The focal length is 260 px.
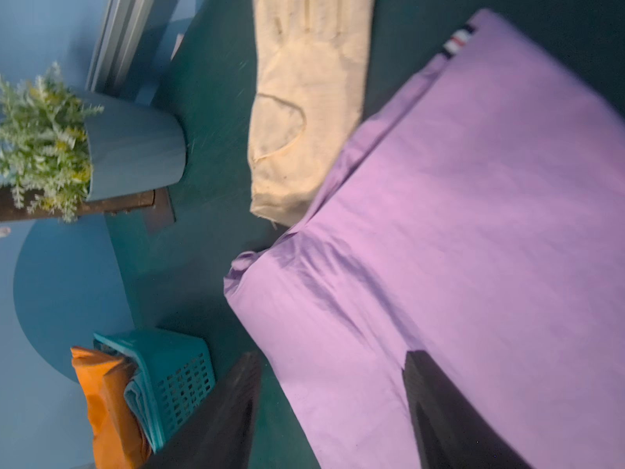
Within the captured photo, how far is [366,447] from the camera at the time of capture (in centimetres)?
24.4

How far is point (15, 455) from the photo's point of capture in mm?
606

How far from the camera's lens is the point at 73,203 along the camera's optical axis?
34.9cm

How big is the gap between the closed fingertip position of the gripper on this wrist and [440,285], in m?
0.11

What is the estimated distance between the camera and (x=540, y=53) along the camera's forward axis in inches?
5.30

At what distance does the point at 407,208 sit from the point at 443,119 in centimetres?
5.8

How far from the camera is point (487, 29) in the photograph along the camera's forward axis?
5.81 inches

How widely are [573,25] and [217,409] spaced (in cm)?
22.9

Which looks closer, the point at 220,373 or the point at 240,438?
the point at 240,438

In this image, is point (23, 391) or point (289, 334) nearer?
point (289, 334)

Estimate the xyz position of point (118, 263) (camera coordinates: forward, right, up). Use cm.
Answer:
(75.8, -53.7, -7.4)

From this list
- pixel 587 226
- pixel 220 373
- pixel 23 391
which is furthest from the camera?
pixel 23 391

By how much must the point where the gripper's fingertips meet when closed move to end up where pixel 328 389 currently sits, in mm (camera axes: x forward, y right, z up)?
(161, 11, -92)

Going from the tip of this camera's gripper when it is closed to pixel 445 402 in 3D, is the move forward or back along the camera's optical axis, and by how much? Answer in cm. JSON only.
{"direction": "back", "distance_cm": 2.7}

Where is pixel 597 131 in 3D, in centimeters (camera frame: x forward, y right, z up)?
(12.3, 14.2, 4.8)

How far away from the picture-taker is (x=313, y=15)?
22.2 centimetres

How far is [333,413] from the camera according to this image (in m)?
0.26

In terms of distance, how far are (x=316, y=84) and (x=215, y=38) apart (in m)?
0.20

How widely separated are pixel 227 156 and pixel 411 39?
9.93 inches

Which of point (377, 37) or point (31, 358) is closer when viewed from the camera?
point (377, 37)

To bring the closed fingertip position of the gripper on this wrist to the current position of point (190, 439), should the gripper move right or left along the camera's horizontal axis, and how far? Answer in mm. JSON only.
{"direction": "left", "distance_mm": 32}

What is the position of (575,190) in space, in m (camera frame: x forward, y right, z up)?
(0.130, 0.137, 0.021)

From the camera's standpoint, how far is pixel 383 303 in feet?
0.66

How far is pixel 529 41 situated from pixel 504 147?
5.8 cm

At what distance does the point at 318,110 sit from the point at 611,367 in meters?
0.24

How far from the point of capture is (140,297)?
668mm

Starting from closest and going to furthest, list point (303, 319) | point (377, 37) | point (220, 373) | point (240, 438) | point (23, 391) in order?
point (240, 438) < point (377, 37) < point (303, 319) < point (220, 373) < point (23, 391)
